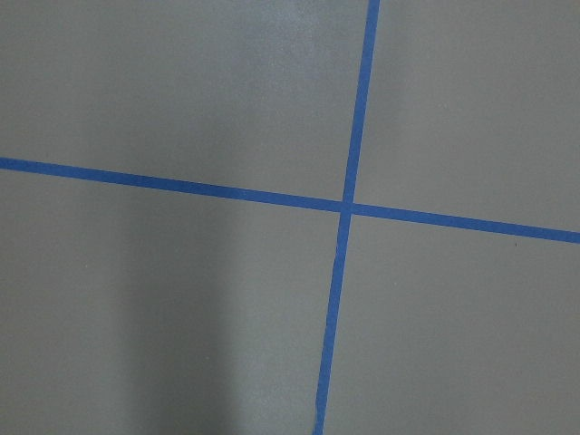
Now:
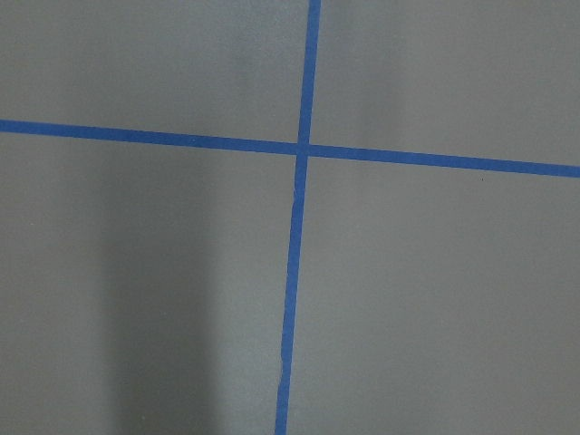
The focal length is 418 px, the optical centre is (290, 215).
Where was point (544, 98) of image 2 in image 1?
[577, 170]
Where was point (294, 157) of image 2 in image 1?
[337, 214]
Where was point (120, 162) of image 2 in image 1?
[174, 211]
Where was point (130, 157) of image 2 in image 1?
[184, 206]
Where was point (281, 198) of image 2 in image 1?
[324, 253]
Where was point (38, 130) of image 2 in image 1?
[99, 178]
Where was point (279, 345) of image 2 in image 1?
[314, 394]
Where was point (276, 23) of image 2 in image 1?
[329, 88]
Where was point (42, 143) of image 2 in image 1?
[102, 190]
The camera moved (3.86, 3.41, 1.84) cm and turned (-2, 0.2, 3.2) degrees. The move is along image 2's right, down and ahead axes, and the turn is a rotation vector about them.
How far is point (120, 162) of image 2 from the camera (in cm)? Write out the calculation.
Match in image 1: (174, 211)
Lens distortion: small
Corrected for the turn = (174, 211) rotated by (2, -0.2, -3.2) degrees = (172, 203)
Disparity in x = 172 − 120 = 52 px
Pixels from centre = 172 − 290 = -118 px
Depth = (focal length × move right − pixels from centre × move ahead) ÷ disparity = (418 × 3.86 − (-118) × 1.84) ÷ 52 = (1613.48 − (-217.12)) ÷ 52 = 1830.6 ÷ 52 = 35.2 cm
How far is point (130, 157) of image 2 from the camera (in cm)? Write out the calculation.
Match in image 1: (184, 206)
Lens distortion: small
Corrected for the turn = (184, 206) rotated by (2, -0.2, -3.2) degrees = (182, 197)
Disparity in x = 182 − 130 = 52 px
Pixels from centre = 182 − 290 = -108 px
Depth = (focal length × move right − pixels from centre × move ahead) ÷ disparity = (418 × 3.86 − (-108) × 1.84) ÷ 52 = (1613.48 − (-198.72)) ÷ 52 = 1812.2 ÷ 52 = 34.9 cm
